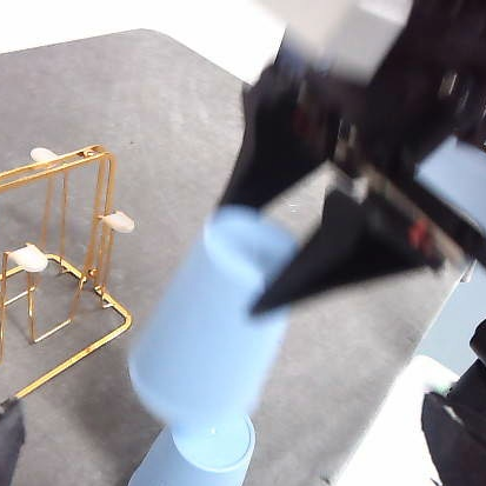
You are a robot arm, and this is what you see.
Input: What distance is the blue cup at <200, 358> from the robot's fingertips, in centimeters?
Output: Around 14.6 centimetres
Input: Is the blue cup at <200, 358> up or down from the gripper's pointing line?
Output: Down
